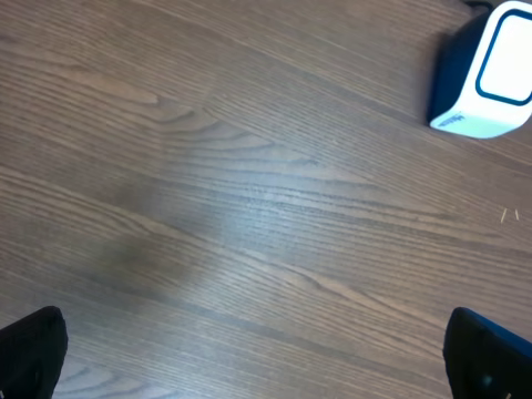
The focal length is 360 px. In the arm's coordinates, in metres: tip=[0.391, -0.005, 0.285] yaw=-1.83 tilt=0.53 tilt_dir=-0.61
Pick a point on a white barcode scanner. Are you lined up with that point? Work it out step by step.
White barcode scanner: pixel (498, 55)
Where the gripper would land: (194, 242)
Offset right in the picture ≈ 0.296 m
Offset up in the picture ≈ 0.192 m
Picture right, in the arm's axes = (cos(yaw), sin(yaw)) = (cos(-1.83), sin(-1.83)) = (-0.256, -0.967)
Picture up, in the arm's axes = (-sin(yaw), cos(yaw)) = (0.967, -0.256)
Move = offset right × picture right + offset up × picture up = 0.296 × (-0.256, -0.967) + 0.192 × (0.967, -0.256) = (0.110, -0.335) m
Target = tip + move = (0.391, -0.005) + (0.110, -0.335) = (0.501, -0.340) m
Length of the move = √(0.110² + (-0.335)²) = 0.353 m
Lined up (within 0.02 m)? 0.353 ≥ 0.02, so no
